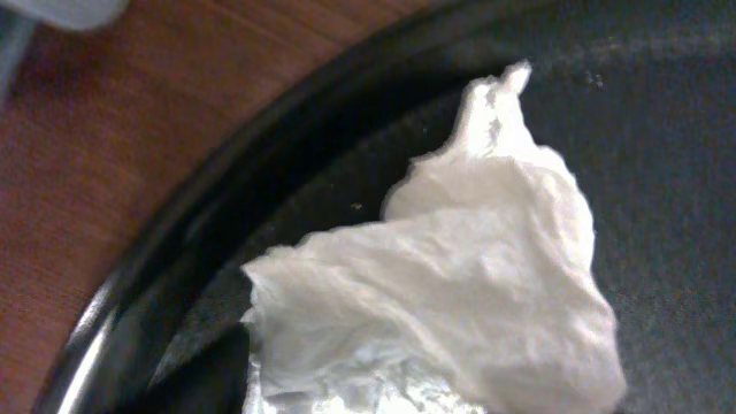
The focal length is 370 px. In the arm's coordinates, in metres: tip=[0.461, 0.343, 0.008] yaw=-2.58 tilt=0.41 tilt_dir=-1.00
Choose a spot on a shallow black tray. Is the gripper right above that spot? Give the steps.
Shallow black tray: pixel (629, 96)
Where the gripper would land: (363, 342)
Gap right in the image ≈ 0.069 m
Gap up in the image ≈ 0.064 m
Image right, in the arm's axes = (cos(yaw), sin(yaw)) = (cos(-2.58), sin(-2.58)) = (-0.846, -0.533)
Image up, in the arm's axes = (-sin(yaw), cos(yaw)) = (0.533, -0.846)
Move = gap right × image right + gap up × image up = 0.069 × (-0.846, -0.533) + 0.064 × (0.533, -0.846) = (-0.024, -0.091) m
Goal = tip + move = (0.461, 0.343) + (-0.024, -0.091) = (0.437, 0.252) m
Length of the move = √((-0.024)² + (-0.091)²) = 0.094 m
Lined up (within 0.02 m)? 0.094 ≥ 0.02, so no
